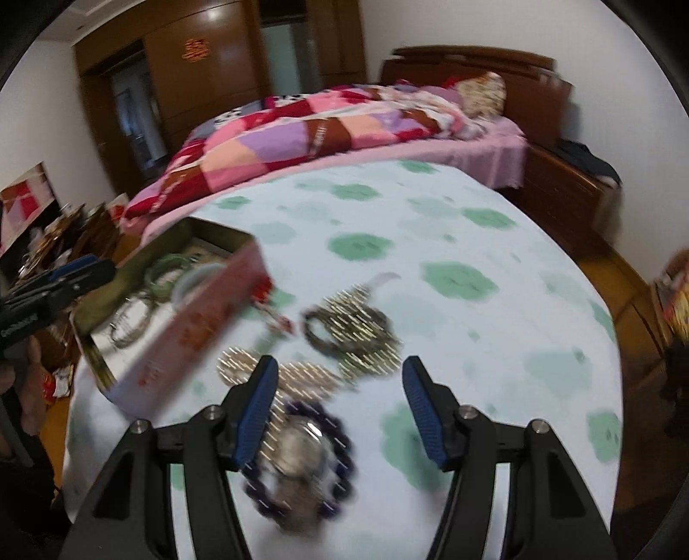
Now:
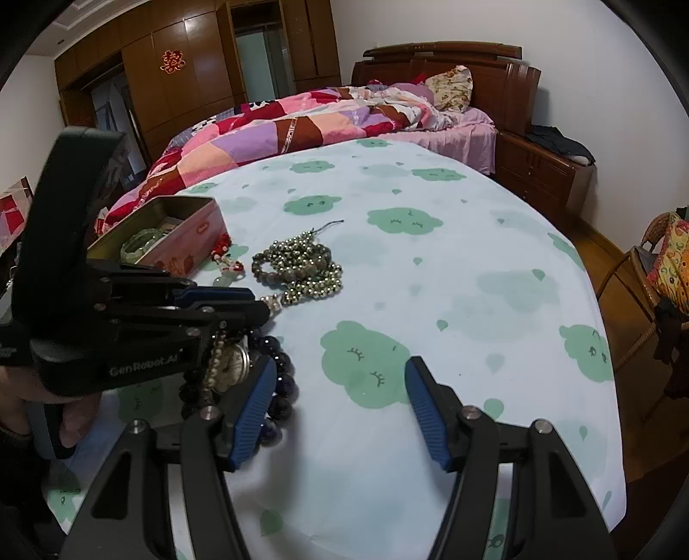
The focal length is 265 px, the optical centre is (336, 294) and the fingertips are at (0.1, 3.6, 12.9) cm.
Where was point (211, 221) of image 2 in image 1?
[250, 262]
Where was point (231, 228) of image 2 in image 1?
[271, 265]
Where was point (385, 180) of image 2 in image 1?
[435, 221]
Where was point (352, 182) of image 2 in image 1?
[400, 219]
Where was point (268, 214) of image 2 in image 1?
[312, 252]
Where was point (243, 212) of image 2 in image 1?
[283, 244]
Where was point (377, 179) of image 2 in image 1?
[426, 219]
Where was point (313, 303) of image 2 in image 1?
[372, 381]
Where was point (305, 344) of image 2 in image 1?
[366, 427]
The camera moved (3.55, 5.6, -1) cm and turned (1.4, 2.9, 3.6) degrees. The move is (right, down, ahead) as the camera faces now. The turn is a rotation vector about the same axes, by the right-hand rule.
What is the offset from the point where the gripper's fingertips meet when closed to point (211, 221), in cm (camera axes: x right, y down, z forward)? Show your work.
Match in image 1: (250, 262)
Lens distortion: too large to triangulate
Estimated depth ~ 23.8 cm
Right of the camera ~ -12.6 cm
Down from the camera ~ -7.3 cm
Offset = (right, down, depth) - fingertips = (-12.6, -7.3, 23.8) - (0.1, 3.6, 12.9) = (-12.7, -10.9, 10.9) cm
Between the fingers? no
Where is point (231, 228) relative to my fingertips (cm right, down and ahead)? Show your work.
Match in image 1: (271, 265)
Lens distortion: too large to triangulate
Estimated depth ~ 27.8 cm
Right of the camera ~ -11.9 cm
Down from the camera ~ -7.5 cm
Offset = (right, down, depth) - fingertips = (-11.9, -7.5, 27.8) - (0.1, 3.6, 12.9) = (-12.0, -11.1, 14.9) cm
Between the fingers? no
